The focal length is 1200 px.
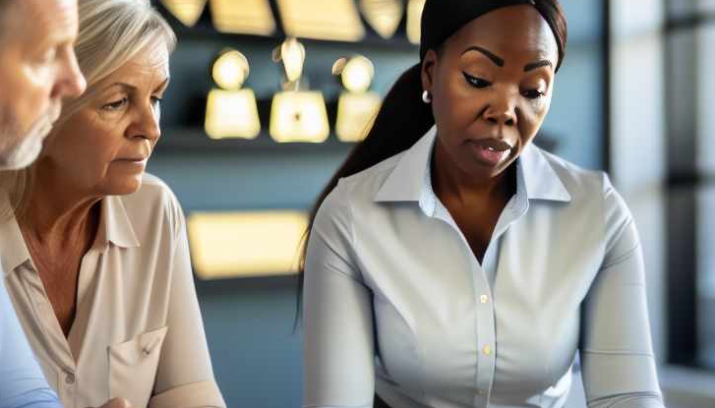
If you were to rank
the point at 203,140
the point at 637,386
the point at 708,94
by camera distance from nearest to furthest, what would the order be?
the point at 637,386, the point at 203,140, the point at 708,94

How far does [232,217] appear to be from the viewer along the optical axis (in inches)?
194

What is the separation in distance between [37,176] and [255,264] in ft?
10.2

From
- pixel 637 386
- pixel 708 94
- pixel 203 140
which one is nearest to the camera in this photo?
pixel 637 386

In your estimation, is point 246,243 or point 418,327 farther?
point 246,243

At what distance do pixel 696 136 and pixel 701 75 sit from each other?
0.32 m

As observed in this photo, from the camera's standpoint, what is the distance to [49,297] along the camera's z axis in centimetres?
186

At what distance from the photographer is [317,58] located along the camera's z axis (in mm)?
5091

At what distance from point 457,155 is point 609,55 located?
172 inches

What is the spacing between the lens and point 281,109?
16.1 feet

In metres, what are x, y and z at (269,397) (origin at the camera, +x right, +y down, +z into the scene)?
(-0.36, 0.81, 5.08)

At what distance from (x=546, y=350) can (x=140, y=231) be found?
0.66m

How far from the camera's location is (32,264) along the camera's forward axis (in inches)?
71.0

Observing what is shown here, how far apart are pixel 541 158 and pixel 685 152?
14.5 ft

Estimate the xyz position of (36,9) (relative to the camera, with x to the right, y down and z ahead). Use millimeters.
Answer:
(-299, -183, 1184)

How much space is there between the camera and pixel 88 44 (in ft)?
5.69

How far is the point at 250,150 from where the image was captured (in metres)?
4.93

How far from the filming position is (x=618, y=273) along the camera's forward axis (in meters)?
1.85

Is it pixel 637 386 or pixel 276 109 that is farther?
pixel 276 109

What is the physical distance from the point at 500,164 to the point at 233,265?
3202mm

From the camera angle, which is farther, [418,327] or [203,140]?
[203,140]

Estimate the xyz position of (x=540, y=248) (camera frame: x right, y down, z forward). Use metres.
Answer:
(0.29, 0.07, 1.87)

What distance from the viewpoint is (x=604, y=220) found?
6.13ft
